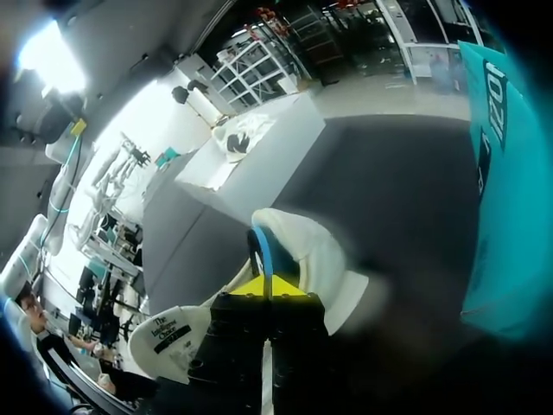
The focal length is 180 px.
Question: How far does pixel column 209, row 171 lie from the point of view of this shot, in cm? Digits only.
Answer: 59.3

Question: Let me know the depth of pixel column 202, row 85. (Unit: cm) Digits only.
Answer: 379.1

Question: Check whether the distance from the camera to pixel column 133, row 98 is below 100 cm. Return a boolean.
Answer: False

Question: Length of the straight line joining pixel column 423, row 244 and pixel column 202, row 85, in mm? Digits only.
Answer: 5335

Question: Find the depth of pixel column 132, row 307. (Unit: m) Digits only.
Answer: 1.333

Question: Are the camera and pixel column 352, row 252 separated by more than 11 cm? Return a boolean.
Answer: True

